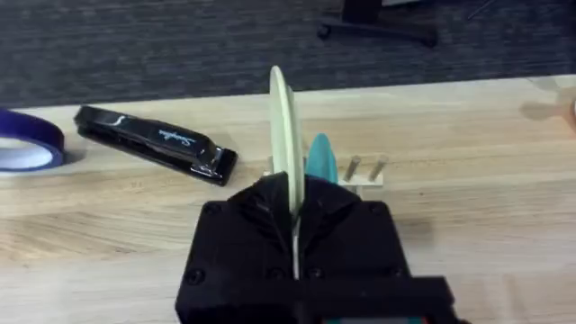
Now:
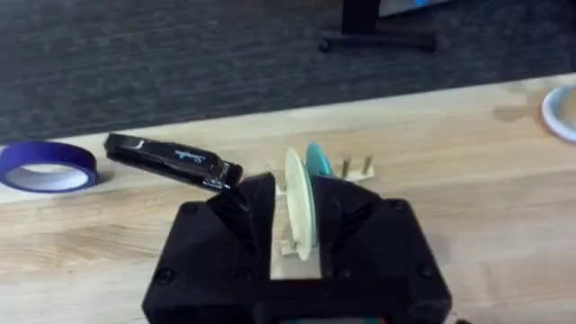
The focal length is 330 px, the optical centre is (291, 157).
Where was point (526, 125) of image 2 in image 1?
[554, 125]
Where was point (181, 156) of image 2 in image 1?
[166, 137]
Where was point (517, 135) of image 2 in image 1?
[545, 136]
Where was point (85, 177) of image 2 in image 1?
[50, 156]
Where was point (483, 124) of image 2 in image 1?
[508, 121]
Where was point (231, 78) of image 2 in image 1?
[224, 60]
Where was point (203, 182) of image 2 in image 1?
[191, 168]
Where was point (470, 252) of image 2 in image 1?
[490, 264]
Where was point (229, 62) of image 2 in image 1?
[222, 42]
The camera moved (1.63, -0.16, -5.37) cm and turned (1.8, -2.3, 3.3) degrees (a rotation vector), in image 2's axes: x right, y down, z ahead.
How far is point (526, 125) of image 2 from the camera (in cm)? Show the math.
In image 1: (554, 125)
Lens distortion: small
With the camera's turn undone = (554, 125) rotated by (-1.8, 2.3, -3.3) degrees = (573, 119)
Parallax in x = 573 − 526 = 47 px
Pixels from centre = 573 − 291 = 282 px
Depth = (focal length × move right − pixels from centre × move ahead) ÷ parallax = (330 × 1.63 − 282 × (-5.37)) ÷ 47 = (537.9 − (-1514.34)) ÷ 47 = 2052.24 ÷ 47 = 43.7 cm
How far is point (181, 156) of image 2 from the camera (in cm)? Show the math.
In image 1: (166, 137)
Lens distortion: small
With the camera's turn undone = (166, 137) rotated by (-1.8, 2.3, -3.3) degrees = (180, 154)
Parallax in y = 154 − 156 = -2 px, too small to triangulate
Depth by eye ≈ 37.5 cm
